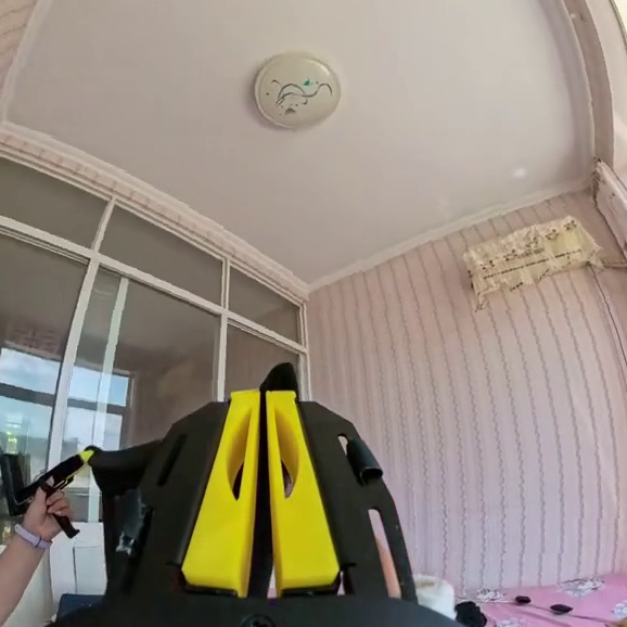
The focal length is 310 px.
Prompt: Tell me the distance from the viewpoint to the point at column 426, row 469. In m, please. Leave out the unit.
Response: 2.02

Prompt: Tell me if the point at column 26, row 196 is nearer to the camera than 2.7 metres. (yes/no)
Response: yes

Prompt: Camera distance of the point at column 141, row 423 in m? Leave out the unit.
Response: 1.63

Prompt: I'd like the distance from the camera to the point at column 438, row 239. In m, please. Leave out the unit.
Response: 2.78

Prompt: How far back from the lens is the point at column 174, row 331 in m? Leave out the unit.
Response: 2.08

